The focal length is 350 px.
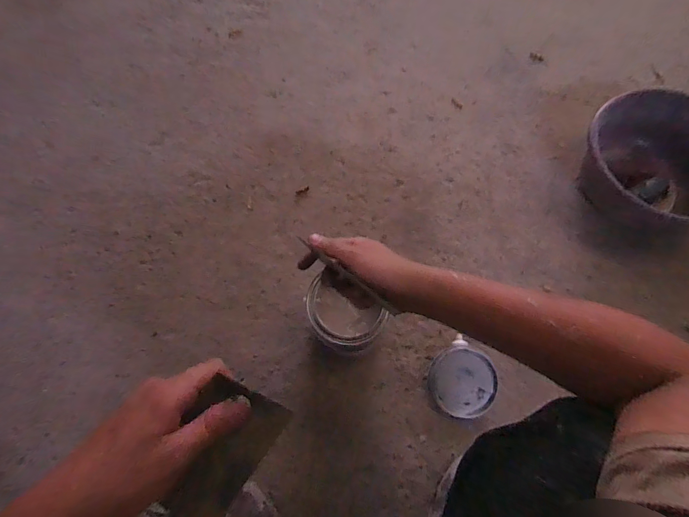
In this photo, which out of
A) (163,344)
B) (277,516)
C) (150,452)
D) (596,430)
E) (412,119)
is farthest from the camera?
(412,119)

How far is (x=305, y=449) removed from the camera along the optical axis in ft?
2.359

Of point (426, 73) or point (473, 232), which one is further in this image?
point (426, 73)

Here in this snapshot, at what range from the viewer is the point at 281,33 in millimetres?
1097

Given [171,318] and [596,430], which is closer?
[596,430]

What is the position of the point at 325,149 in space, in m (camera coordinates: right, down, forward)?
(-0.050, -0.292, 0.940)

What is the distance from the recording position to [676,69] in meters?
0.983

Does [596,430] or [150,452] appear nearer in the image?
[150,452]

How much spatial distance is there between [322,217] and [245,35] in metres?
0.690

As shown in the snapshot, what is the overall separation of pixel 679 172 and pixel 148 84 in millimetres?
1479

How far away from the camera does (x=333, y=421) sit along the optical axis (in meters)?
0.740

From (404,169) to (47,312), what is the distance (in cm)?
92.1

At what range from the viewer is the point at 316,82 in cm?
101.8

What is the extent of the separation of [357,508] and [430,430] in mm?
203

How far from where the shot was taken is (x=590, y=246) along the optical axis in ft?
2.699

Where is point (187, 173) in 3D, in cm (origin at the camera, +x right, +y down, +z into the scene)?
(-42.0, -22.7, 93.6)

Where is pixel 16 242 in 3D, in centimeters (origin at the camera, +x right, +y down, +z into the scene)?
(-87.0, -4.1, 93.1)

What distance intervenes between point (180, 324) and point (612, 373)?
78.4 centimetres

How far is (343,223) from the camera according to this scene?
86.8 cm

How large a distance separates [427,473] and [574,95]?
106.1cm

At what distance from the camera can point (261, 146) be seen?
96.1 cm

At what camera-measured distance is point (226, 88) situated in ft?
3.422

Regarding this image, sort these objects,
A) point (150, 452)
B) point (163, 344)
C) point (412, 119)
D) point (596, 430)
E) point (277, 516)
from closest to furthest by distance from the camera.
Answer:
point (150, 452) → point (596, 430) → point (277, 516) → point (163, 344) → point (412, 119)
